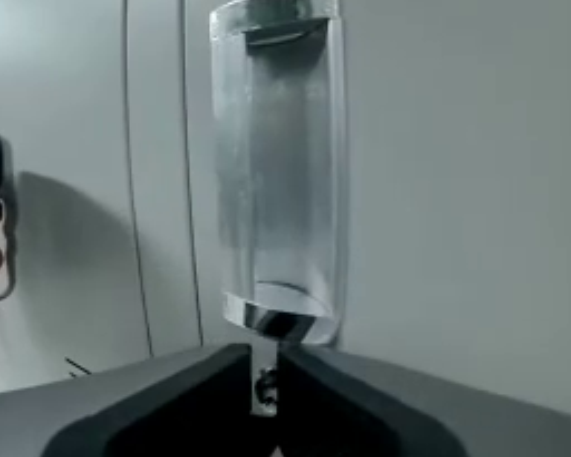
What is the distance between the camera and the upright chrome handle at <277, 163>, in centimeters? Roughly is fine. About 9cm.
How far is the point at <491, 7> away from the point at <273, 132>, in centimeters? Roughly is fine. Looks like 6cm.
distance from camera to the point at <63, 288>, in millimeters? 157mm.
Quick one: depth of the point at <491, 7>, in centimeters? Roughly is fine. The depth is 6cm.
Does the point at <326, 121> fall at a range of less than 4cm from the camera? no
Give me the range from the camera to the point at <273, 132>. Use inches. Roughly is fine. Somewhere near 3in.
